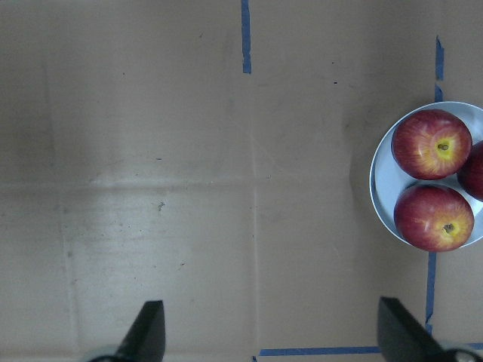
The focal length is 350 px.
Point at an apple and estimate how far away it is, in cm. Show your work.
Pixel: (432, 141)
Opposite edges: (406, 119), (457, 170)
Size in the image = √((457 - 406)² + (170 - 119)²) = 72 px
Physical size ≈ 7.6 cm
Depth = focal length × physical size / size in the image = 350 × 7.6 / 72 = 36.9 cm
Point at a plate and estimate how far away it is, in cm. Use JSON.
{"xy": [388, 180], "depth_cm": 43.7}
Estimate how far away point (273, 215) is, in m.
0.451
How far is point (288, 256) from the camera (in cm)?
45.8
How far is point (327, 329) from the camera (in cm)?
47.1
